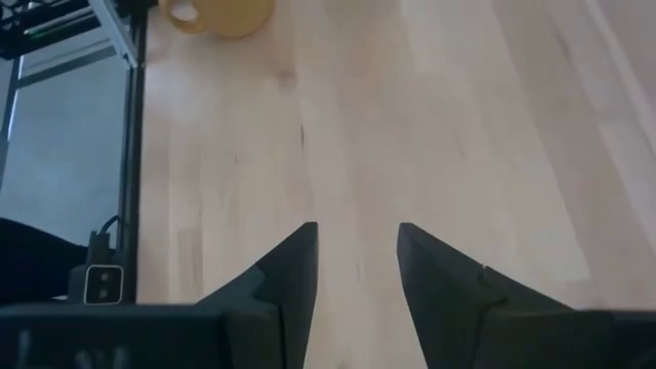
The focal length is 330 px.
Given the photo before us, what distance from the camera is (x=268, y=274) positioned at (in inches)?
2.65

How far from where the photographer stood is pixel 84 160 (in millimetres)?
486

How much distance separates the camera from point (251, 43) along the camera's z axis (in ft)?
1.471

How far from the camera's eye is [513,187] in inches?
12.27

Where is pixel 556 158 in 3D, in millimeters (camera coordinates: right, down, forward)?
(215, -23, 308)

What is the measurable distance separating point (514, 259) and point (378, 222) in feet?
0.415

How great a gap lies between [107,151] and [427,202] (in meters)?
0.451

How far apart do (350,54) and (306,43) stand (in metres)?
0.063

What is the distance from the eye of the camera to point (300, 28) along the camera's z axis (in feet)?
1.419

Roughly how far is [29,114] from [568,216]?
2.547 feet

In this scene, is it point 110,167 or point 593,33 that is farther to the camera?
point 110,167

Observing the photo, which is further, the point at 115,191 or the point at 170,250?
the point at 115,191

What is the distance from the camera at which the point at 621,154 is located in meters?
0.295

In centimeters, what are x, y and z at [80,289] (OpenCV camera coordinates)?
(-26.3, 11.4, 34.5)

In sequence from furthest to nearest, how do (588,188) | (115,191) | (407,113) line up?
(115,191) > (407,113) > (588,188)

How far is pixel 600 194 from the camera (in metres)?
0.290

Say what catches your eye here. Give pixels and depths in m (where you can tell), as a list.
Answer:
- mug [221, 12]
- table [357, 231]: 0.341 m

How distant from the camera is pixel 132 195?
1.409 feet
